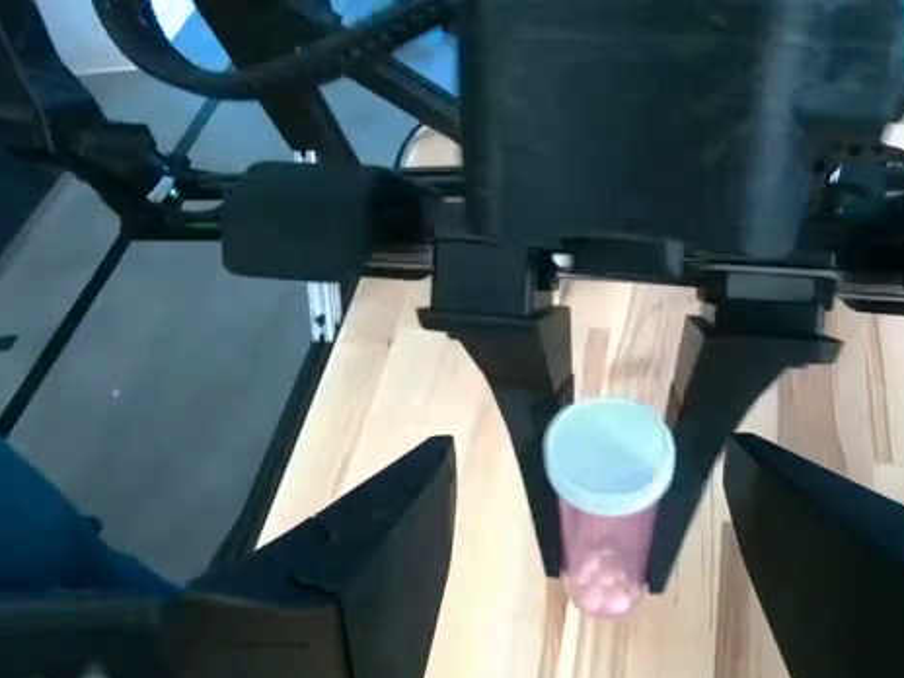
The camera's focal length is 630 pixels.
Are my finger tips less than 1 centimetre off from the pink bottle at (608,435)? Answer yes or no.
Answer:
no
